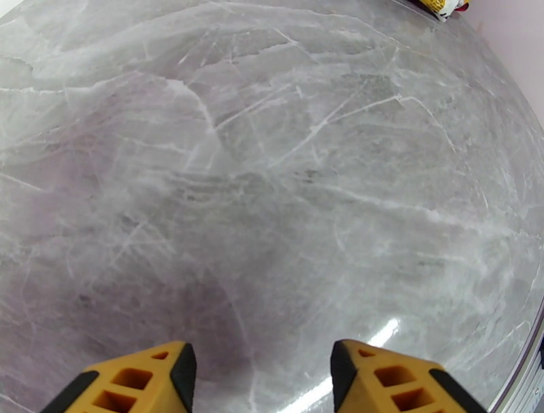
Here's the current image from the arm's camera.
Of pixel (79, 137) and pixel (144, 45), the one with the larger depth is pixel (144, 45).
Looking through the camera, pixel (324, 341) is about 5.6 inches away.
Pixel (114, 62) and pixel (79, 137) sit about 2.6 inches from each other.
Of the two, pixel (111, 71) and pixel (443, 98), the farther is pixel (443, 98).
The camera is separated from pixel (114, 62) by 6.4 inches.
Along the camera's viewing axis, pixel (366, 199) is 6.7 inches out.
